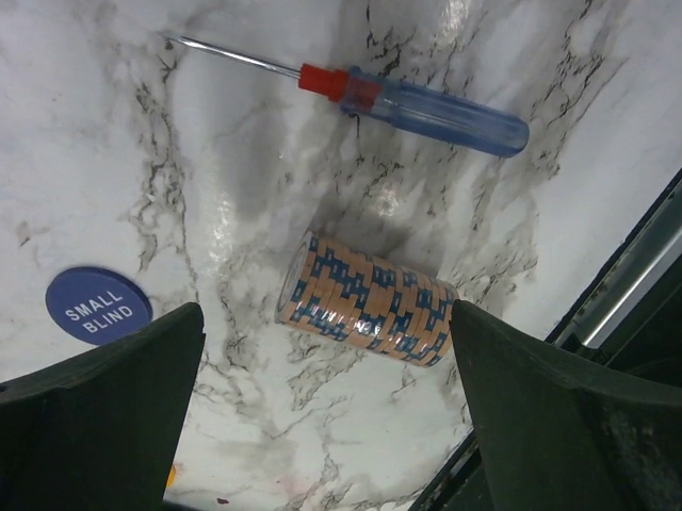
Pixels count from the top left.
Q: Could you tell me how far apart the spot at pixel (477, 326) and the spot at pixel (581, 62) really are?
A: 10.5cm
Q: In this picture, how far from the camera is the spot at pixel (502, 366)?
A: 10.2cm
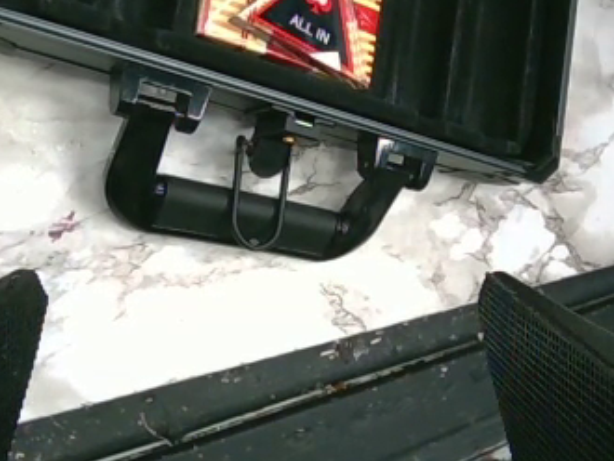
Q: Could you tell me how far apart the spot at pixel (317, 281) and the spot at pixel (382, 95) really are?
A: 9.8cm
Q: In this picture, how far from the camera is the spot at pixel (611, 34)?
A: 49.4cm
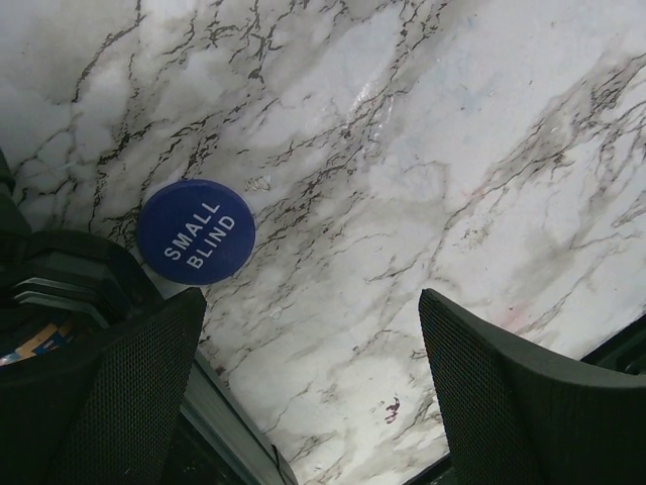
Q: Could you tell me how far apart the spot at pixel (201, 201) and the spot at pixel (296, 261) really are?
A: 5.4cm
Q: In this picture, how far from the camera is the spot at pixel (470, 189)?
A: 20.2cm
